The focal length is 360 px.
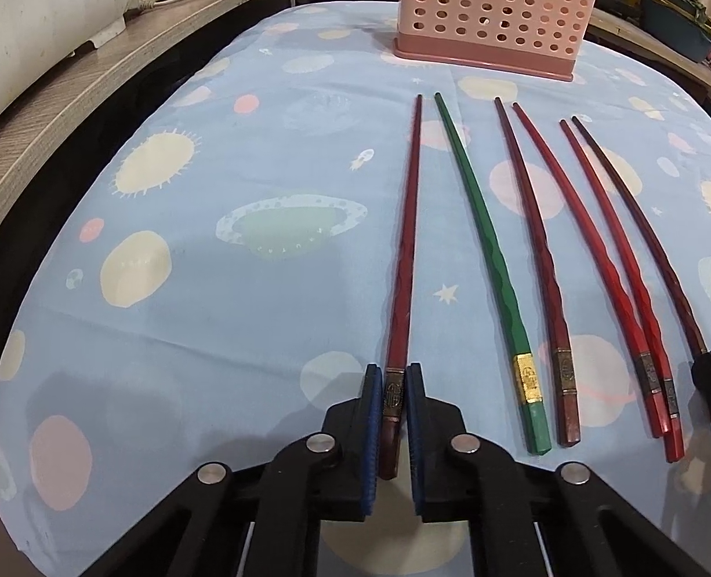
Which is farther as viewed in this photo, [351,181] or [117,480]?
[351,181]

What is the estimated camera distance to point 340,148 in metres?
0.199

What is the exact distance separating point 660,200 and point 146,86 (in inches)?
16.82

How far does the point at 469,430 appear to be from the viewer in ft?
0.384

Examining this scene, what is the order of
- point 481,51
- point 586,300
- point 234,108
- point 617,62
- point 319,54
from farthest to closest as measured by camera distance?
point 617,62
point 319,54
point 481,51
point 234,108
point 586,300

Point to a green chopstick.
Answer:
[479,229]

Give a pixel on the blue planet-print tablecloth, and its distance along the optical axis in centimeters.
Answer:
(206, 323), 14.4 centimeters

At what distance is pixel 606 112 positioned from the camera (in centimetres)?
23.4

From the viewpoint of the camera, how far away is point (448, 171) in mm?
187

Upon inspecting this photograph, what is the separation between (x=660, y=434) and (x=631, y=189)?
0.535 feet

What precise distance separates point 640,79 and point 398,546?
56.1 cm

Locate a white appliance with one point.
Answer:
(15, 22)

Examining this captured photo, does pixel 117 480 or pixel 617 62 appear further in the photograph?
pixel 617 62

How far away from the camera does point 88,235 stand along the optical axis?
175 millimetres

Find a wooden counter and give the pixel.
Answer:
(73, 97)

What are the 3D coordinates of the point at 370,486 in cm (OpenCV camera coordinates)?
(0.2, 4.4, 7.0)

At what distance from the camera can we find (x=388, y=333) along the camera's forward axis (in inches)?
5.48

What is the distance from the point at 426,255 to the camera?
0.157m

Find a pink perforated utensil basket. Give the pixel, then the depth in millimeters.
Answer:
(484,3), 216 millimeters

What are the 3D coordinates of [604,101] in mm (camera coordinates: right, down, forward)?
(236, -184, 247)

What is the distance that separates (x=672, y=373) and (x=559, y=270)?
8.1cm

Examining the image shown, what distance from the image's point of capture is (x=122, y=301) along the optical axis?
151 millimetres
